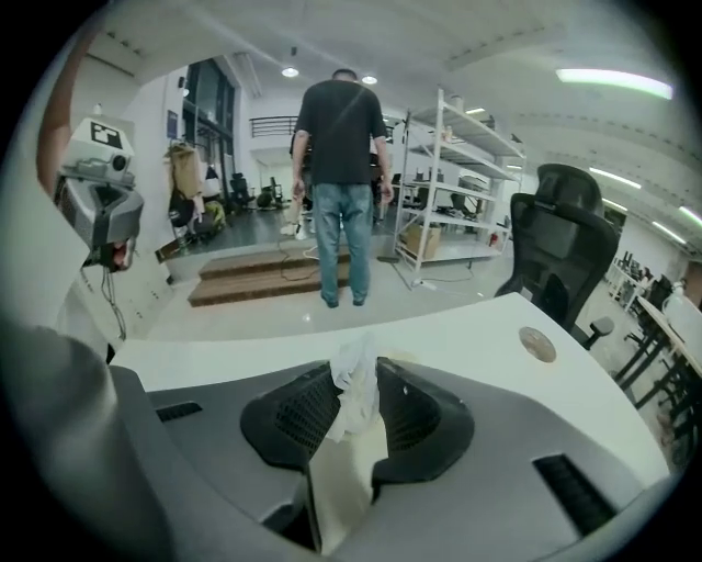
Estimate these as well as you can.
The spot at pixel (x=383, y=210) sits 322 cm from the camera.
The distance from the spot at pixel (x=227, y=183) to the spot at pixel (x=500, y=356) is 515 cm.
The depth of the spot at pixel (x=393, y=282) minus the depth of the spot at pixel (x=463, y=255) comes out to -40 cm.
